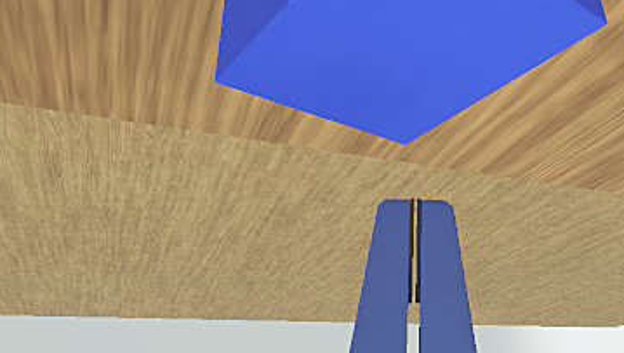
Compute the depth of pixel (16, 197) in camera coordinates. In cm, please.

237.1

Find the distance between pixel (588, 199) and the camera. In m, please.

2.348

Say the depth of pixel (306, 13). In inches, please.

5.5

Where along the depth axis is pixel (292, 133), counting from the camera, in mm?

380

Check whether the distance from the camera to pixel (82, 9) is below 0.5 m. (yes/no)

yes

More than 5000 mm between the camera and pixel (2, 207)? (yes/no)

no

